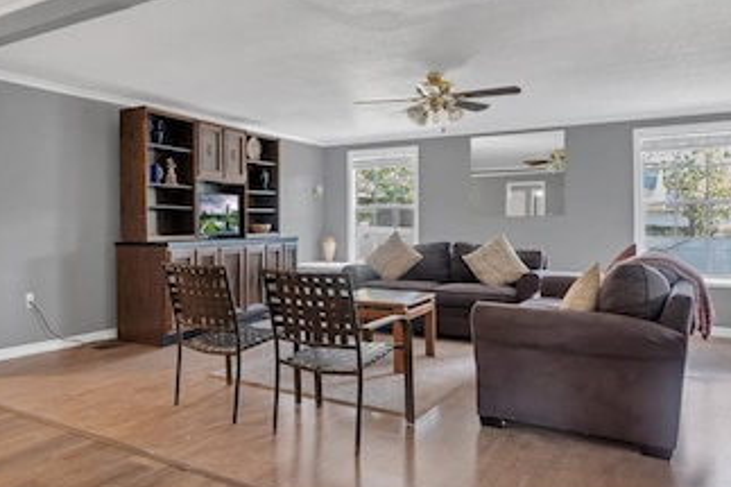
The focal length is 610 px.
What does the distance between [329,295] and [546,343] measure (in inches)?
48.1

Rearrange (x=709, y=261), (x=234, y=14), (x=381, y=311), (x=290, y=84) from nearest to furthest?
(x=234, y=14) < (x=381, y=311) < (x=290, y=84) < (x=709, y=261)

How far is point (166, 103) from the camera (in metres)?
6.15

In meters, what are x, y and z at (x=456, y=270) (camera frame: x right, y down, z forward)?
(0.92, 0.28, 7.20)

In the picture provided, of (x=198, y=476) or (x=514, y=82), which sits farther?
(x=514, y=82)

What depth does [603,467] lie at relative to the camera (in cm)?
330

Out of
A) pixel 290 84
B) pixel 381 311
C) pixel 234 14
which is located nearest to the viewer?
pixel 234 14

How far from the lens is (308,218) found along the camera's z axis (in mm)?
9273

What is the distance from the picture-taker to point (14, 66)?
4.44 meters

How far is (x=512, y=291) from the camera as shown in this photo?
6.61 metres

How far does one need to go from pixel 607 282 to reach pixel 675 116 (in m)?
4.72

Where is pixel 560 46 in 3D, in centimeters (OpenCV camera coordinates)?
(131, -141, 468)

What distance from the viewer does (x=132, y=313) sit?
569 cm

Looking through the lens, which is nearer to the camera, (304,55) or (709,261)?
(304,55)

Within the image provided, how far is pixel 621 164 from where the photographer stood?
793 cm

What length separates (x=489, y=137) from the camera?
27.8 feet

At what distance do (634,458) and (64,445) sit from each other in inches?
114

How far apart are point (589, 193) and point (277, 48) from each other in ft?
16.3

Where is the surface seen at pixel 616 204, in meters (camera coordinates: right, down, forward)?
(2.79, -0.48, 7.96)

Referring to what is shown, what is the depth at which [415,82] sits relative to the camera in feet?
18.4

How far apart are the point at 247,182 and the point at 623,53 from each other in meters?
4.36

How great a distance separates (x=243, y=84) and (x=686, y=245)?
532 cm

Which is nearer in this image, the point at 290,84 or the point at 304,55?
the point at 304,55
